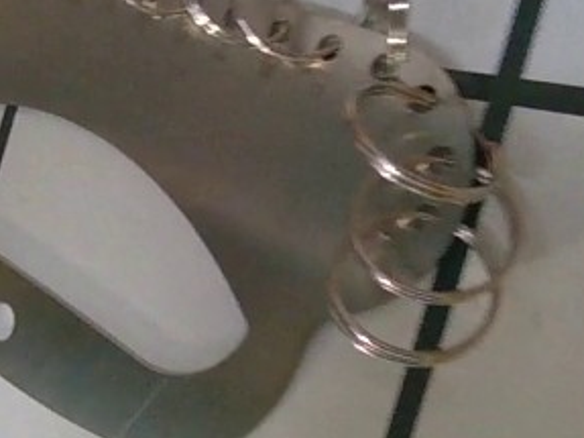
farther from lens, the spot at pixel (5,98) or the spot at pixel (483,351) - the spot at pixel (5,98)
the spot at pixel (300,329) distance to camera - 12 centimeters
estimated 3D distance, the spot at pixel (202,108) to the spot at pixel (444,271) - 5 centimeters
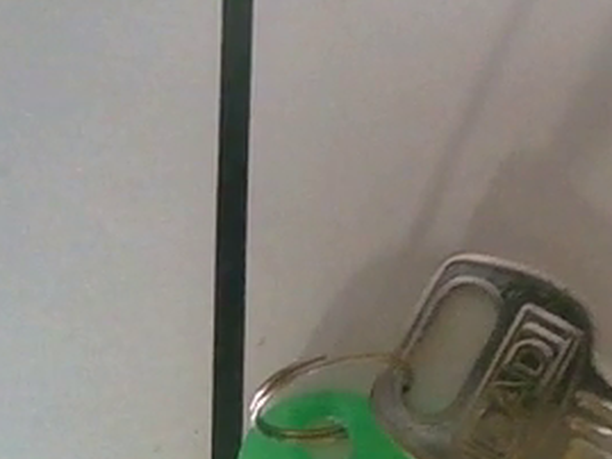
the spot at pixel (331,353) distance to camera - 11 centimeters
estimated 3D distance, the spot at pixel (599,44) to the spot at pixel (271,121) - 4 centimeters
